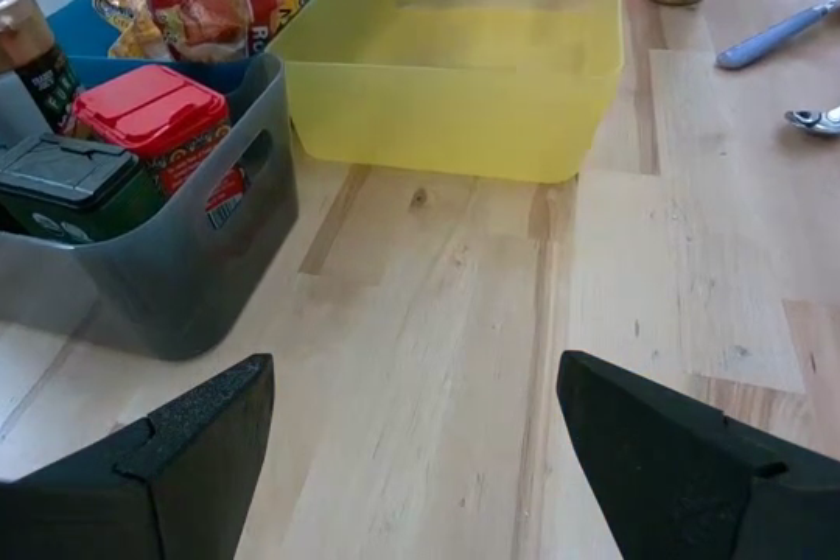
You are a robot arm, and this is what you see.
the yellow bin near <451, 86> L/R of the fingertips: Right
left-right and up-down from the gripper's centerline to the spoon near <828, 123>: Right by 25 cm, up by 5 cm
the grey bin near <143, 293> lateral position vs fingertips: Left by 10 cm
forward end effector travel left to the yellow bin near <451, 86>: 17 cm
